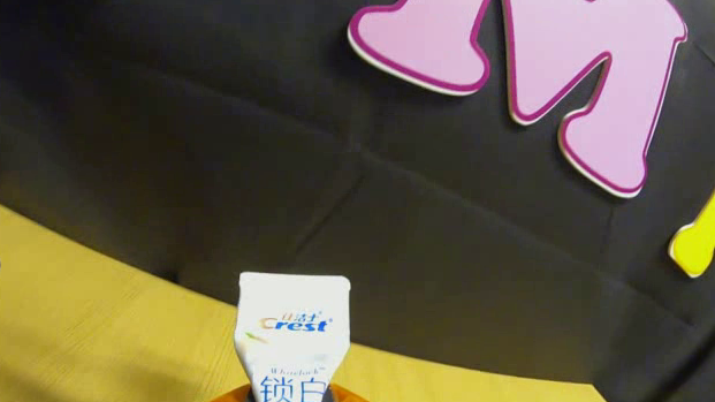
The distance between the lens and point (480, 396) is 403 mm.
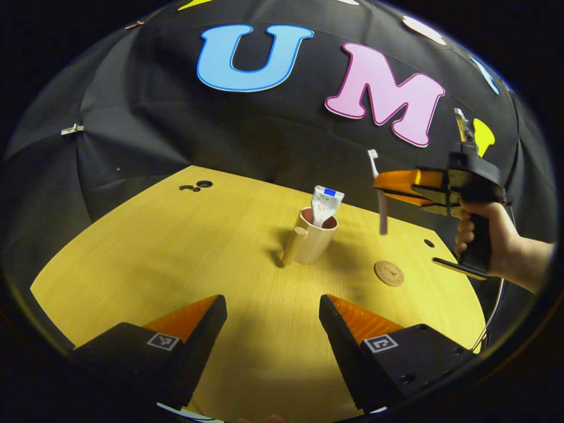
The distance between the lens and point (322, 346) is 206 mm.
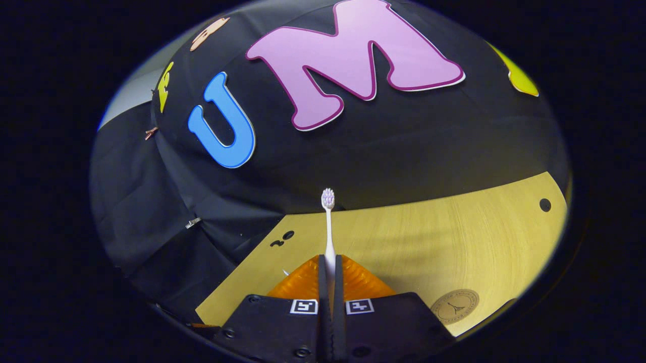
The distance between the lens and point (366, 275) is 93 mm.
